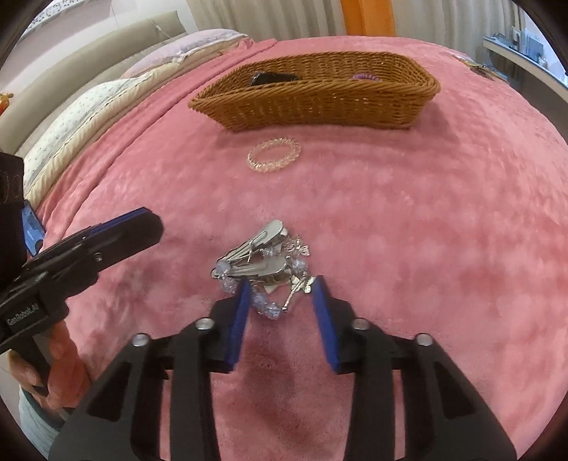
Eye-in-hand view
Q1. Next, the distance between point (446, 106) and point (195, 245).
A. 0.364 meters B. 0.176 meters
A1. A. 0.364 meters

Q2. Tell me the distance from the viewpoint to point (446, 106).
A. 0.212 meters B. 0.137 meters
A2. A. 0.212 meters

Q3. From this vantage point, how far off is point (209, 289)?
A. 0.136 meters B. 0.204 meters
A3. A. 0.136 meters

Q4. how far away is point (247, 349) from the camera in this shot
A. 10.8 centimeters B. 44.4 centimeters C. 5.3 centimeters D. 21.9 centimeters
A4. A. 10.8 centimeters

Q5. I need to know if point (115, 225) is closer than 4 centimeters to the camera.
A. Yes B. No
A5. B. No

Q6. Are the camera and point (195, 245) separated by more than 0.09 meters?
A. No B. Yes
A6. B. Yes

